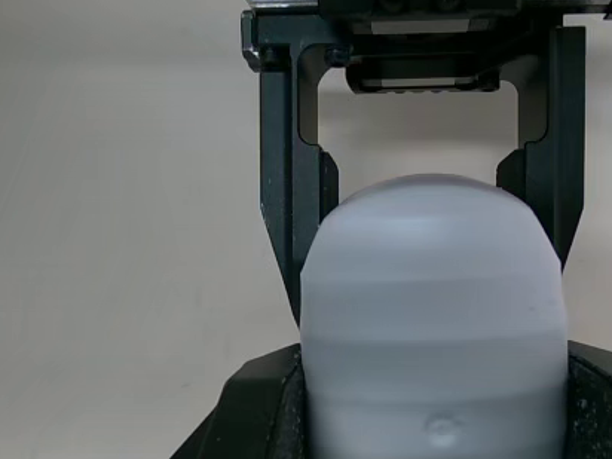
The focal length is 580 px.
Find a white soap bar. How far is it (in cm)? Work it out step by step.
Position in the image: (435, 312)
Endpoints: (305, 372), (566, 372)
Apparent size = 566 − 305 = 261 px
Actual size ≈ 3.9 cm
Distance = focal length × actual size ÷ apparent size = 580 × 3.9 ÷ 261 = 8.7 cm
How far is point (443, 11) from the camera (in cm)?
10.1
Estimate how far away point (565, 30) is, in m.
0.119
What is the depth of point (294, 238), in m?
0.120
